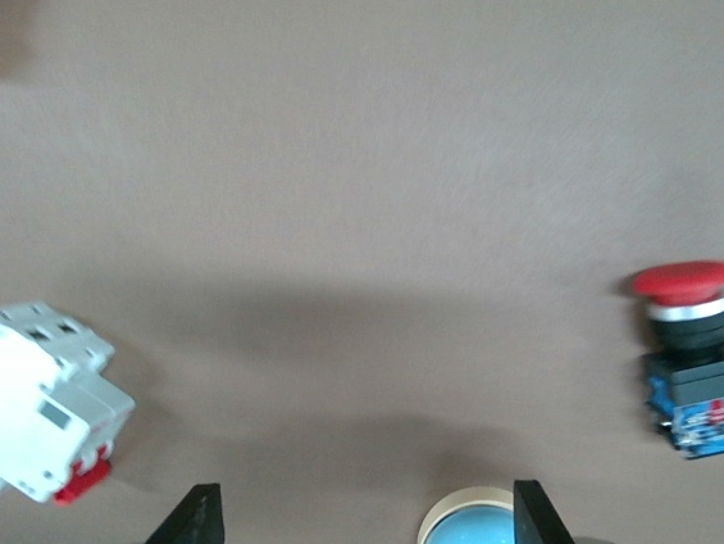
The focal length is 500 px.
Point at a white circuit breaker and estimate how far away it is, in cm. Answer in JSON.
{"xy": [57, 417], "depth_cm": 20.9}
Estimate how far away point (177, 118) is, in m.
0.22
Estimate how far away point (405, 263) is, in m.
0.23
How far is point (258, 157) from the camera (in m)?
0.22
